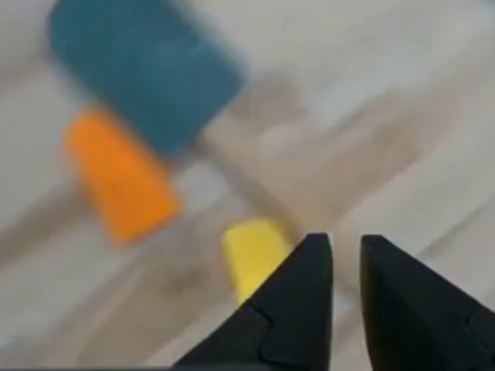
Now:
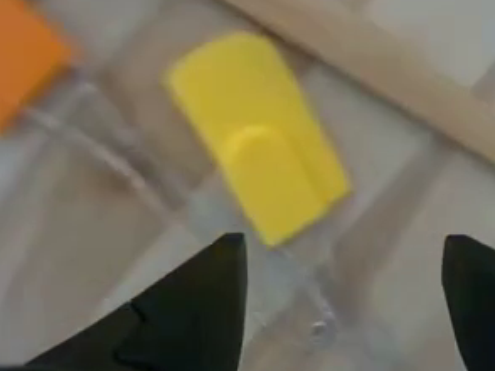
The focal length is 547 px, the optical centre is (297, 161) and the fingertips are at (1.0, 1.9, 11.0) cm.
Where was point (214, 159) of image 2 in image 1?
[235, 286]
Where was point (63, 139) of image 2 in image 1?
[157, 254]
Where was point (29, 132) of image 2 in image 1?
[139, 247]
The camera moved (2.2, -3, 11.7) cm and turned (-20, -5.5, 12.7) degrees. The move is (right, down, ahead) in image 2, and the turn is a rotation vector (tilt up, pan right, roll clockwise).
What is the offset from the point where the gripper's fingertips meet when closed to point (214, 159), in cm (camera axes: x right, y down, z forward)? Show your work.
In image 1: (235, 286)
Lens distortion: small
Without the rotation = (235, 286) rotated by (20, 5.5, -12.7) degrees = (296, 98)
Shift in x = 296 - 214 = 82 px
Pixels from centre = 296 - 297 = -1 px
Depth = (focal length · move right - pixels from centre · move ahead) / shift = (547 · 2.2 - (-1) · 11.7) / 82 = (1203.4 - (-11.7)) / 82 = 1215.1 / 82 = 14.8 cm
Right of the camera = (x - centre x) · depth / focal length = (214 - 297) · 14.8 / 547 = -2.2 cm
Down from the camera = (y - centre y) · depth / focal length = (159 - 161) · 14.8 / 547 = -0.1 cm
Offset = (right, down, depth) - fingertips = (-2.2, -0.1, 14.8) - (1.0, 1.9, 11.0) = (-3.2, -2.0, 3.8) cm
Between the fingers? no
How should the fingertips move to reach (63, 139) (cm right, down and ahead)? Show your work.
In image 1: (157, 254)
Lens distortion: small
Without the rotation = (157, 254) rotated by (20, 5.5, -12.7) degrees = (215, 85)
Shift in x = 215 - 63 = 152 px
Pixels from centre = 215 - 297 = -82 px
Depth = (focal length · move right - pixels from centre · move ahead) / shift = (547 · 2.2 - (-82) · 11.7) / 152 = (1203.4 - (-959.4)) / 152 = 2162.8 / 152 = 14.2 cm
Right of the camera = (x - centre x) · depth / focal length = (63 - 297) · 14.2 / 547 = -6.1 cm
Down from the camera = (y - centre y) · depth / focal length = (139 - 161) · 14.2 / 547 = -0.6 cm
Offset = (right, down, depth) - fingertips = (-6.1, -0.6, 14.2) - (1.0, 1.9, 11.0) = (-7.1, -2.5, 3.2) cm
Between the fingers? no
